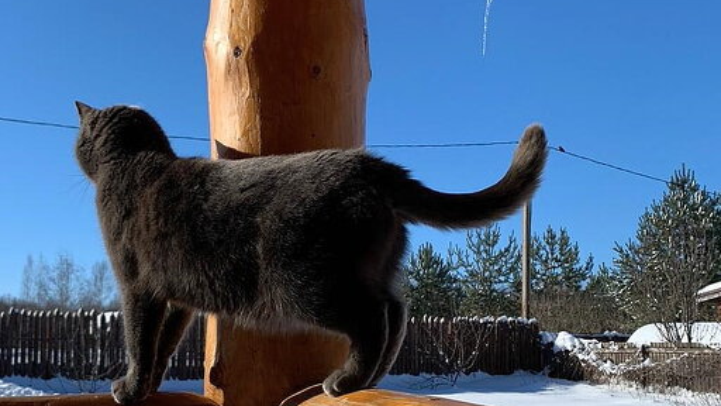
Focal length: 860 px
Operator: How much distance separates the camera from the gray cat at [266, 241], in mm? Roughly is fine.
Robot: 962
